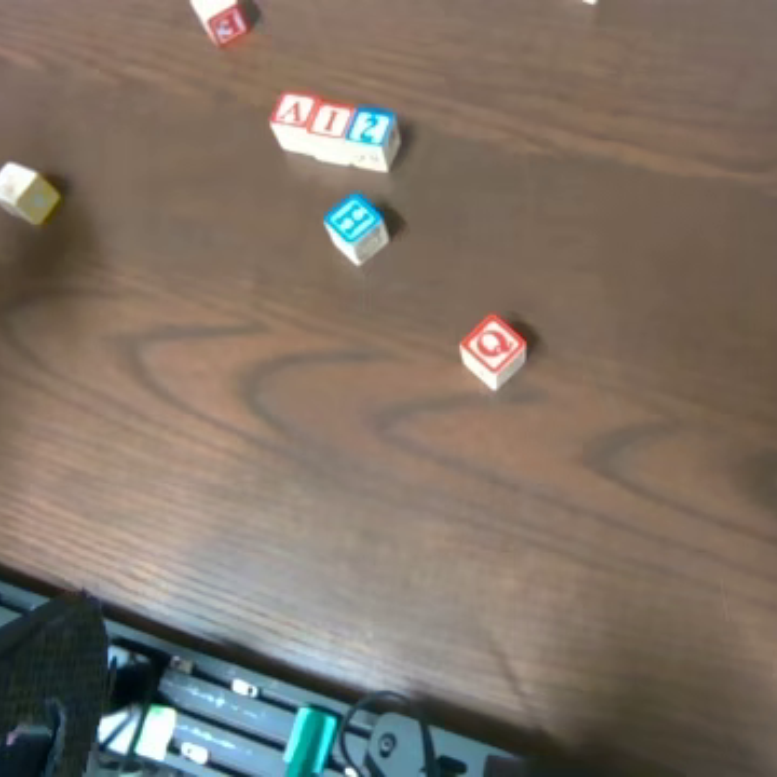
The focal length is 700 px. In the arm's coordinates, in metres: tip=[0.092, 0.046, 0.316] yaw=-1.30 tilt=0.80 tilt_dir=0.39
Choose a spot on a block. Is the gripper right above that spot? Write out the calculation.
Block: at (495, 346)
Spot straight below the gripper: (508, 649)
Offset right in the picture ≈ -0.002 m
Offset up in the picture ≈ 0.175 m
Picture right, in the arm's axes = (cos(yaw), sin(yaw)) = (cos(-1.30), sin(-1.30)) = (0.267, -0.964)
Picture up, in the arm's axes = (-sin(yaw), cos(yaw)) = (0.964, 0.267)
Move = offset right × picture right + offset up × picture up = -0.002 × (0.267, -0.964) + 0.175 × (0.964, 0.267) = (0.168, 0.049) m
Goal = tip + move = (0.092, 0.046) + (0.168, 0.049) = (0.260, 0.095) m
Length of the move = √(0.168² + 0.049²) = 0.175 m
Lined up (within 0.02 m)? 0.175 ≥ 0.02, so no
